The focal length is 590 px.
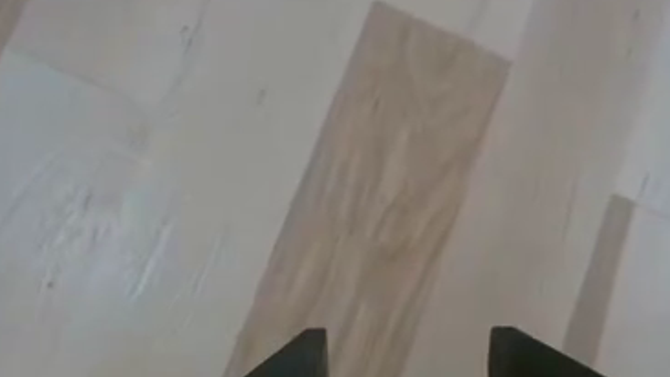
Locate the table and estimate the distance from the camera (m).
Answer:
[376,152], 0.175 m

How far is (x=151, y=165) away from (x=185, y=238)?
0.88 inches

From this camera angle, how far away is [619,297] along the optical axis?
0.175 m

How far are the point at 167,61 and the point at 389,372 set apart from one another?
107 millimetres

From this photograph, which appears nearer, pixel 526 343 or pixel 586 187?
pixel 526 343

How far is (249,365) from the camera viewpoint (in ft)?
0.523

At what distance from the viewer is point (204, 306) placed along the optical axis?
0.161m

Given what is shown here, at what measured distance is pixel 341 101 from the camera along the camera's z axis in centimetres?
17.6

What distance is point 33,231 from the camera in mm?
160

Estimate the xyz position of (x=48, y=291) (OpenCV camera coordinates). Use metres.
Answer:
(-0.075, 0.027, 0.157)

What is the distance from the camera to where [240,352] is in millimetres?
160

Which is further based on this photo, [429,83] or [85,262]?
[429,83]

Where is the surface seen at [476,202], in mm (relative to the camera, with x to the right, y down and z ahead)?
(42, 4, 175)

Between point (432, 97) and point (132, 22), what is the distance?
3.46 inches

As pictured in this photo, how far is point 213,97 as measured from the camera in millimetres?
172

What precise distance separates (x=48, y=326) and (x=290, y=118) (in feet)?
0.282

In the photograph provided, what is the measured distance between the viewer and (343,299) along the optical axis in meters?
0.165

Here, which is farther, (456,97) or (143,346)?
(456,97)
